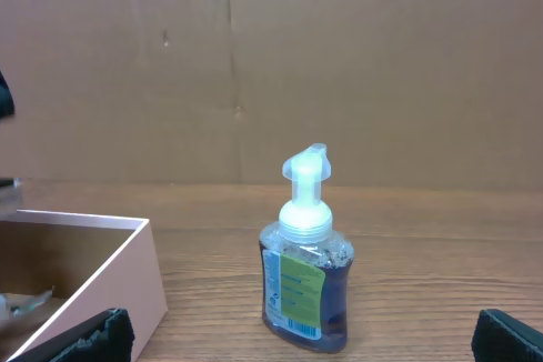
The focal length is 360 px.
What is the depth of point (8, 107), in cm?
21.5
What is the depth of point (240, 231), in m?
0.49
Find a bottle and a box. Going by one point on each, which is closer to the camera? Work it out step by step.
Bottle: pixel (307, 251), depth ≈ 27.6 cm
Box: pixel (82, 254), depth ≈ 33.3 cm
Compare the depths: 27.6 < 33.3
Answer: bottle
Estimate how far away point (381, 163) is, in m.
0.62
